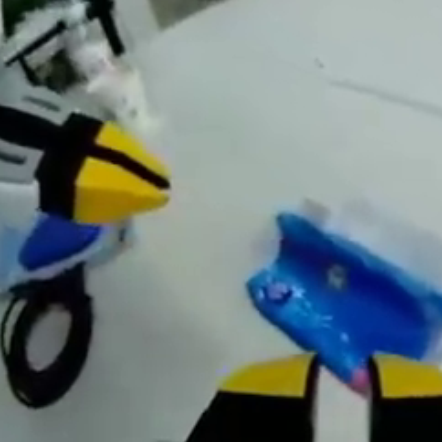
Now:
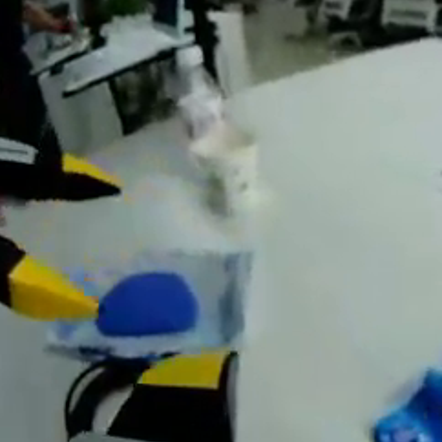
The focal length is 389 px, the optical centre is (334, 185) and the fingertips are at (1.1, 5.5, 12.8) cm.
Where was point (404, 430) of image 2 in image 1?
[276, 283]
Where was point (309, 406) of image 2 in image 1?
[192, 279]
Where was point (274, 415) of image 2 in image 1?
[163, 294]
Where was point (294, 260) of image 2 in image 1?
[181, 161]
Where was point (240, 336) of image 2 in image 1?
[131, 233]
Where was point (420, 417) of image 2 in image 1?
[292, 270]
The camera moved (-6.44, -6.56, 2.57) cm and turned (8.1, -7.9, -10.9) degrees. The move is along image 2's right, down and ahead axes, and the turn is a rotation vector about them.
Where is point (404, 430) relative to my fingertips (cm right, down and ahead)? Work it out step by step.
Same point in image 1: (276, 283)
Lens distortion: too large to triangulate
Depth by eye ≈ 21.2 cm
Right of the camera ≈ 4.5 cm
Down from the camera ≈ 15.9 cm
Offset = (right, down, depth) - fingertips = (4.5, 15.9, 21.2) - (1.1, 5.5, 12.8) = (3.4, 10.4, 8.4) cm
Between the fingers? no
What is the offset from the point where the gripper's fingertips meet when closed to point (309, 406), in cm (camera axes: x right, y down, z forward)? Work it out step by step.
Same point in image 1: (192, 279)
Lens distortion: too large to triangulate
Depth by eye ≈ 24.3 cm
Right of the camera ≈ -1.8 cm
Down from the camera ≈ 15.7 cm
Offset = (right, down, depth) - fingertips = (-1.8, 15.7, 24.3) - (1.1, 5.5, 12.8) = (-2.9, 10.2, 11.5) cm
Between the fingers? no
